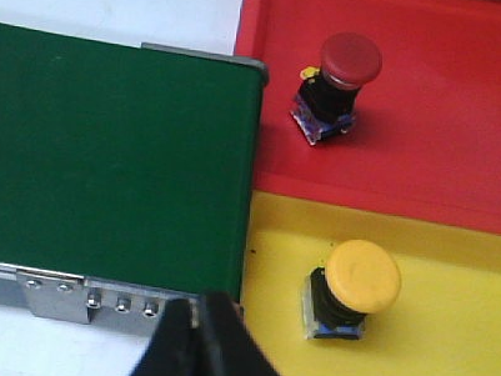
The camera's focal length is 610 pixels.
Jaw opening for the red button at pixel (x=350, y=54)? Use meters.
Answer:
0.036
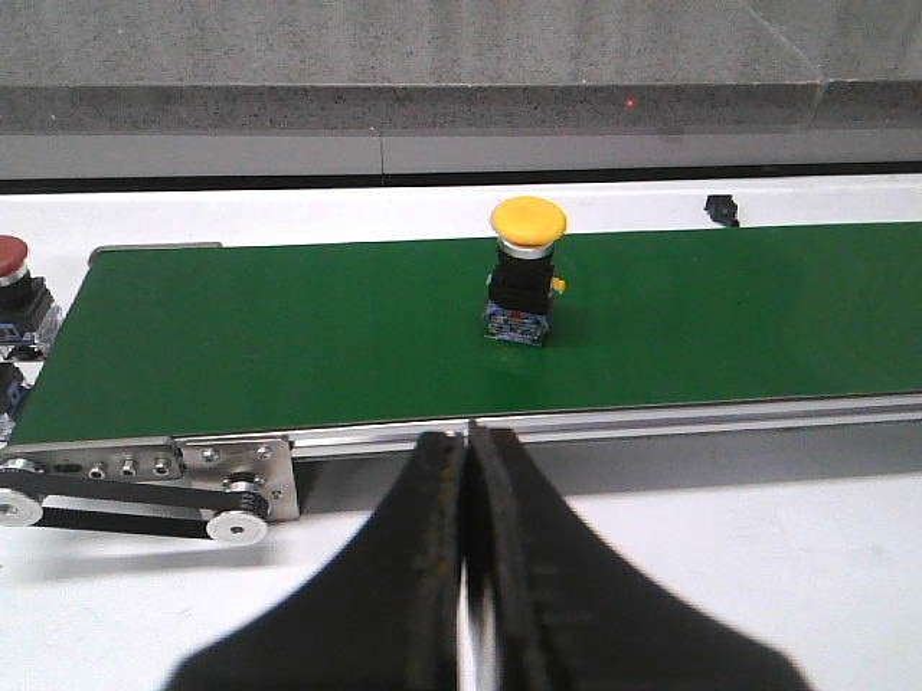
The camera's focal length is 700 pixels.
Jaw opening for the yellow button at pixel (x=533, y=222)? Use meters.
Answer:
0.037
